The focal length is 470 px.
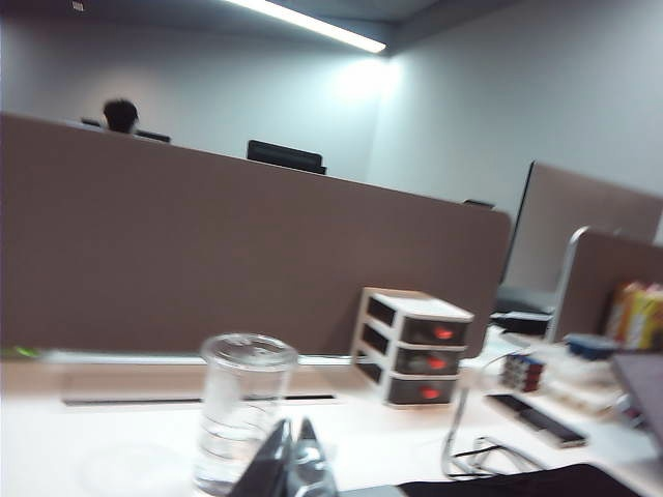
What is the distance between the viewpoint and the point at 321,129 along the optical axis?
467.7 cm

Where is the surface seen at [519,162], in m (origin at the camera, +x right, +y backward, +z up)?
(1.142, -3.009, 0.560)

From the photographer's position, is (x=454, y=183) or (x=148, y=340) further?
(x=454, y=183)

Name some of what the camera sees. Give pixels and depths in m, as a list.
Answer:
- coffee cup [240, 409]: 0.434 m

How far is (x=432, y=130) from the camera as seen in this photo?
3.920 meters

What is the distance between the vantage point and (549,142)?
281.0cm

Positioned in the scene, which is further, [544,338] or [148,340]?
[544,338]

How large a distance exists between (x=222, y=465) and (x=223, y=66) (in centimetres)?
440.8

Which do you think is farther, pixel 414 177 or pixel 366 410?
pixel 414 177

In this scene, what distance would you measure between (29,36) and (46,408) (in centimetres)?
445.9

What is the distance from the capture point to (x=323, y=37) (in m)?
4.537

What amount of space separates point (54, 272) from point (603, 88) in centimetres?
275.9

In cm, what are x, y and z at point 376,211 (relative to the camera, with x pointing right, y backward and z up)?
(6.5, -83.9, 6.8)

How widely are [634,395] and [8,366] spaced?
34.71 inches

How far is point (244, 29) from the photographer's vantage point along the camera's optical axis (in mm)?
4320

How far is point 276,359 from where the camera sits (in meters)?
0.454

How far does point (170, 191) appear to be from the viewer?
2.264 feet

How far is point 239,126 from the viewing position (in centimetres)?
445.3
